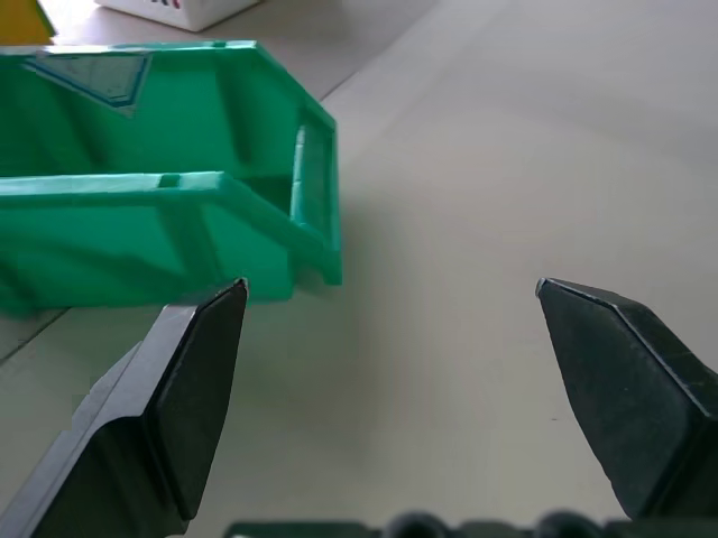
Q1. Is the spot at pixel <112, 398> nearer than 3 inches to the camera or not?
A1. Yep.

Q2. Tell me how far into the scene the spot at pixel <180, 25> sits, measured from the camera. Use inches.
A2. 15.2

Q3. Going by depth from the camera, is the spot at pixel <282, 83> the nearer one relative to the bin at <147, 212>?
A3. Nope.

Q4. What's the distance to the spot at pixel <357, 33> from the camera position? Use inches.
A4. 16.1

